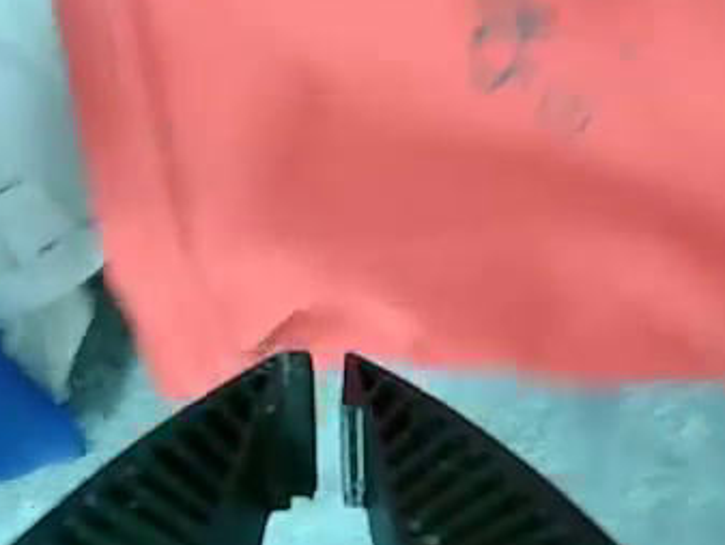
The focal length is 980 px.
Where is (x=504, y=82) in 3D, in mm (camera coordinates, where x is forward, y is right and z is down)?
(195, 29, -38)

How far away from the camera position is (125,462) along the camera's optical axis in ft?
0.358

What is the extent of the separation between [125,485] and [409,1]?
0.388ft

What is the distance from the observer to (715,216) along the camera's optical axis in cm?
19.8

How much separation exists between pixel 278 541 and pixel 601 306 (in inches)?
4.30

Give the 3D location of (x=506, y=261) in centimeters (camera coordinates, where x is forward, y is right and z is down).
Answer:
(20.4, 3.0, -0.2)

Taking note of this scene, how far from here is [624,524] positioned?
0.826 ft

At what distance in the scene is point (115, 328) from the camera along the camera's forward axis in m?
0.233

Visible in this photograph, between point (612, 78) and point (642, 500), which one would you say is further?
point (642, 500)

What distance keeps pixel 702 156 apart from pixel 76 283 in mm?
131

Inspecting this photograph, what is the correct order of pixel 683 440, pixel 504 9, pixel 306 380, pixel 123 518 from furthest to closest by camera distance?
pixel 683 440
pixel 504 9
pixel 306 380
pixel 123 518

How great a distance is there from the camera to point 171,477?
107mm

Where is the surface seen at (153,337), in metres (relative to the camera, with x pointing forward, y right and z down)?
(0.210, -0.045, 0.014)

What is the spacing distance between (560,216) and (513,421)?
62 millimetres

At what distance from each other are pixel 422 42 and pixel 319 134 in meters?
0.028

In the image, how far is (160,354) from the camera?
0.211m

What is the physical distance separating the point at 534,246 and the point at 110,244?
88mm

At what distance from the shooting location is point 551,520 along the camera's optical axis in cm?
10.0

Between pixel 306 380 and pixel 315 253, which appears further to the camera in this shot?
pixel 315 253

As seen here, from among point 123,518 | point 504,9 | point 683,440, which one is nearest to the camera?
point 123,518

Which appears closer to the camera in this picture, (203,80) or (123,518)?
(123,518)

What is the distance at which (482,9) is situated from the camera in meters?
0.189

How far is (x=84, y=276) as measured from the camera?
206mm
